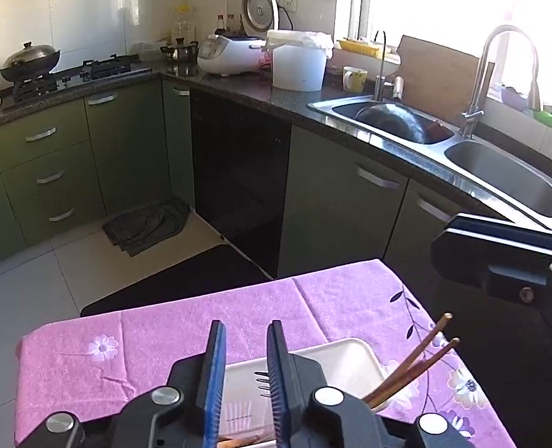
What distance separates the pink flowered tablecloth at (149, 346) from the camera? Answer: 39.4 centimetres
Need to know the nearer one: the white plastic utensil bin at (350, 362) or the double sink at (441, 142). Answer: the white plastic utensil bin
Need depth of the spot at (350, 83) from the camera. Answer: 122.4 centimetres
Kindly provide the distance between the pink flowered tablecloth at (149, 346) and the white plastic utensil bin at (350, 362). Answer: 27.2 centimetres
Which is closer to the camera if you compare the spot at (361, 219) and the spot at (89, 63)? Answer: the spot at (361, 219)
